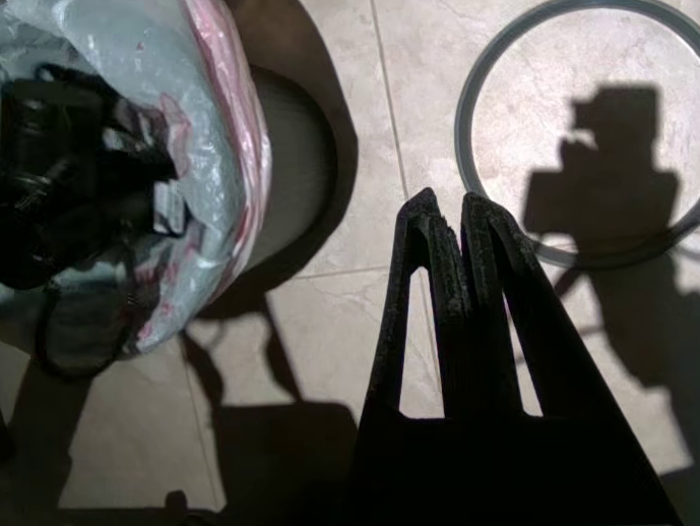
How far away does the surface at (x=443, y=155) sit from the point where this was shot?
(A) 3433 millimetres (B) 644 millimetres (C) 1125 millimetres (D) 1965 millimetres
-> (B)
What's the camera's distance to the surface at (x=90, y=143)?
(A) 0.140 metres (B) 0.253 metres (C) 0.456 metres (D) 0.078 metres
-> (C)
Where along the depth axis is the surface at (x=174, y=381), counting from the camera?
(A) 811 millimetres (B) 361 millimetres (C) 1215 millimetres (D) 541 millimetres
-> (A)
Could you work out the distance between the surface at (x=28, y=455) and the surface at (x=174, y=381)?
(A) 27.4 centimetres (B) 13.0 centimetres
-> (A)
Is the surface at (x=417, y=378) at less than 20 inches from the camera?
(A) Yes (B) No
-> (B)
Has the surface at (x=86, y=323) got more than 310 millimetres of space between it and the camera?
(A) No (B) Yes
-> (B)
